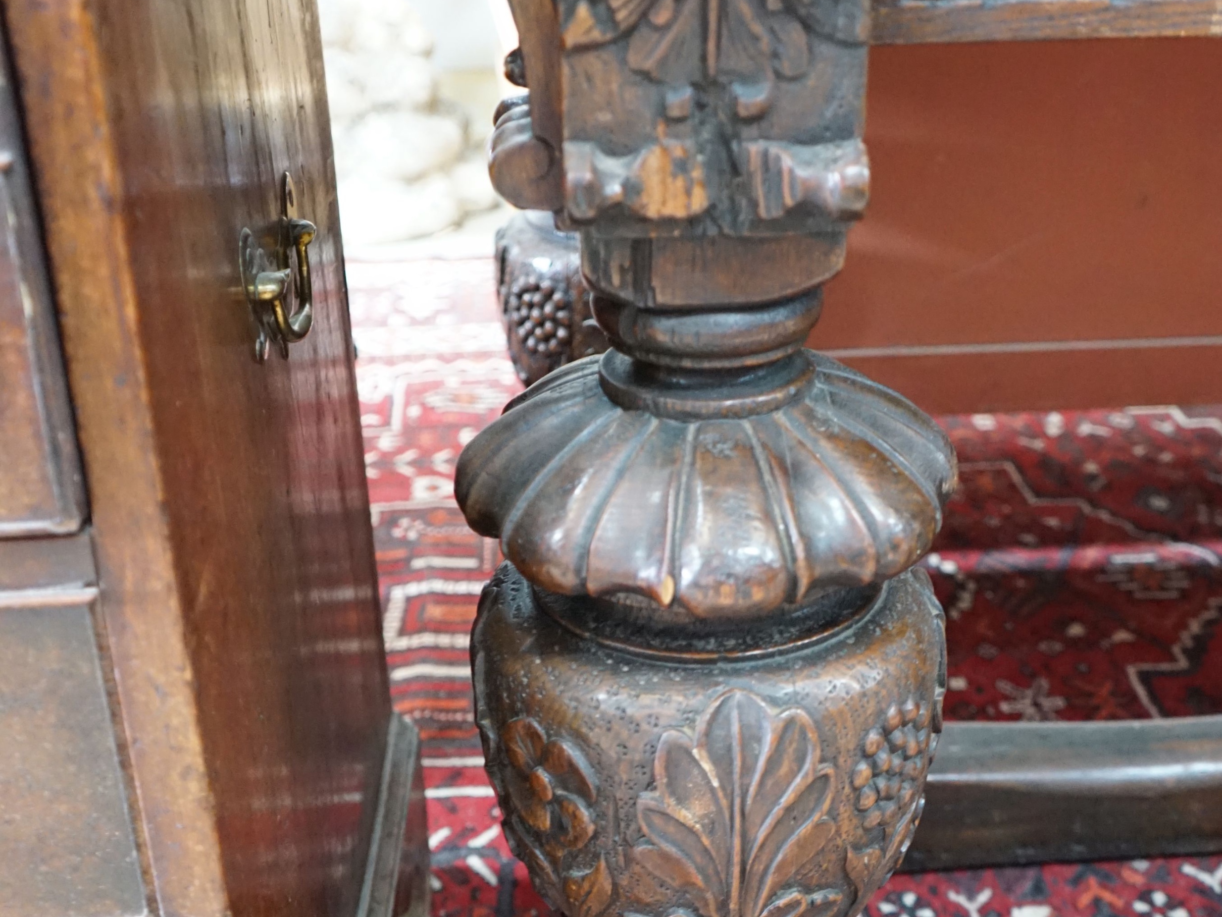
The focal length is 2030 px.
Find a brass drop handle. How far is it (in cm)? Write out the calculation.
Position in the image: (278, 277)
Edge pixels: (282, 358), (284, 171)
Size in the image = √((284 − 282)² + (358 − 171)²) = 187 px
Actual size ≈ 8.5 cm
Depth = focal length × actual size ÷ size in the image = 2030 × 8.5 ÷ 187 = 92.3 cm
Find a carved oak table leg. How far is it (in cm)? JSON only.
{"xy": [712, 401], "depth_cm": 85.5}
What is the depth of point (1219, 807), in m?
1.312
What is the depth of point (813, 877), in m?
0.897
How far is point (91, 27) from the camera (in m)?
0.693
